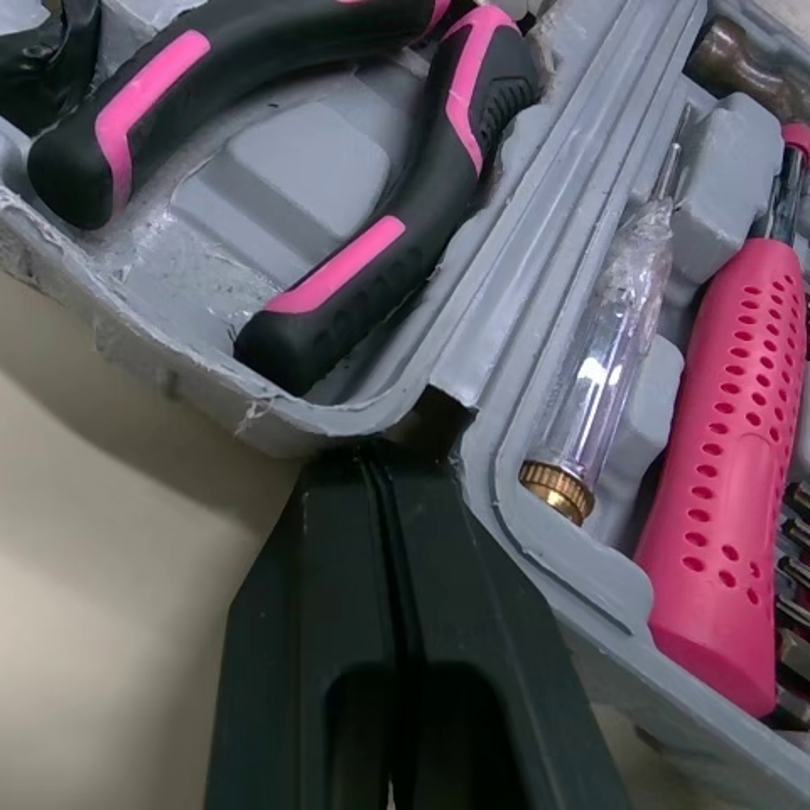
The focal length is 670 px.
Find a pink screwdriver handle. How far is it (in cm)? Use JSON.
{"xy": [706, 549], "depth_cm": 9.0}
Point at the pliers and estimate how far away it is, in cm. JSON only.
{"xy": [221, 49], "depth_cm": 9.6}
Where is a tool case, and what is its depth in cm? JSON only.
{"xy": [274, 184], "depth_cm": 10.4}
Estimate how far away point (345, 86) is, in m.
0.122
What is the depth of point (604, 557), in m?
0.082
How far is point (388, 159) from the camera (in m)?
0.116
